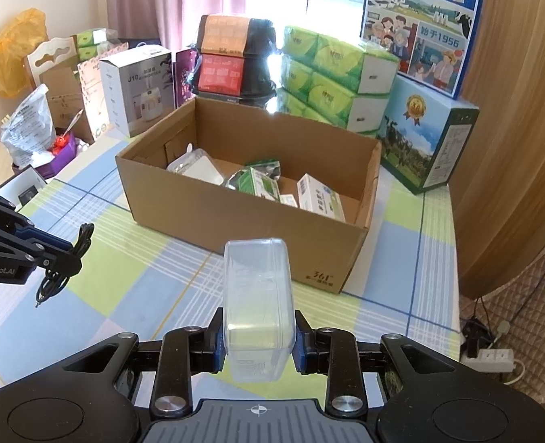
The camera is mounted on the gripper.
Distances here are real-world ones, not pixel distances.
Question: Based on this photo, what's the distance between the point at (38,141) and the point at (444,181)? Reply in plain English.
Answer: Between the point at (38,141) and the point at (444,181), the distance is 145.2 cm.

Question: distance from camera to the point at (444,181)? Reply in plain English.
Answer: The point at (444,181) appears at a camera distance of 59.7 cm.

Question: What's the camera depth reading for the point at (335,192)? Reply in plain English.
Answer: Relative to the camera, the point at (335,192) sits at a depth of 50.7 cm.

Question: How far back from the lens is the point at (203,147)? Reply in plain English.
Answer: The camera sees the point at (203,147) at a depth of 57.7 cm.

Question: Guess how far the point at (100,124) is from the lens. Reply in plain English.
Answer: Relative to the camera, the point at (100,124) sits at a depth of 119.2 cm.

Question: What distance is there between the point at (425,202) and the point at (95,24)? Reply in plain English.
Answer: The distance of the point at (425,202) from the point at (95,24) is about 229.0 cm.

